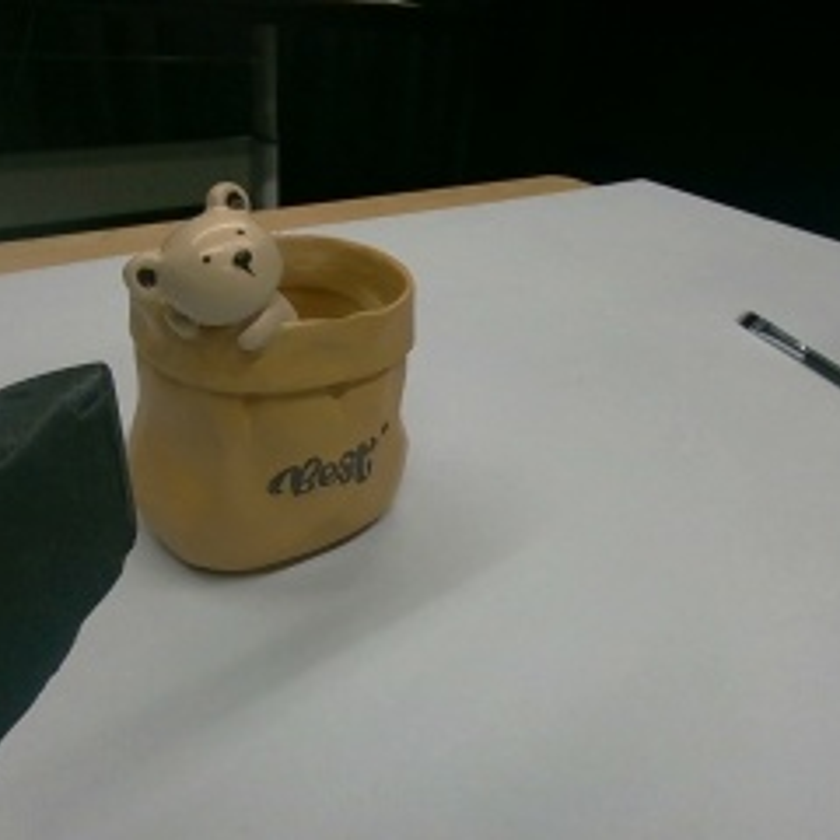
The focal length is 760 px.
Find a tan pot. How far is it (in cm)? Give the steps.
Location: (264, 435)
Edge pixels: (138, 402), (400, 402)
Size in pixels = 400 − 138 = 262 px
True size ≈ 7.2 cm
Depth = focal length × true size / size in pixels = 760 × 7.2 / 262 = 20.9 cm
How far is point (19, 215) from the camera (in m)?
1.558
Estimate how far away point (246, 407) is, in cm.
19.1
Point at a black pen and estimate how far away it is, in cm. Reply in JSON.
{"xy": [754, 323], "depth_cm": 43.0}
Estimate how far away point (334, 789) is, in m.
0.164
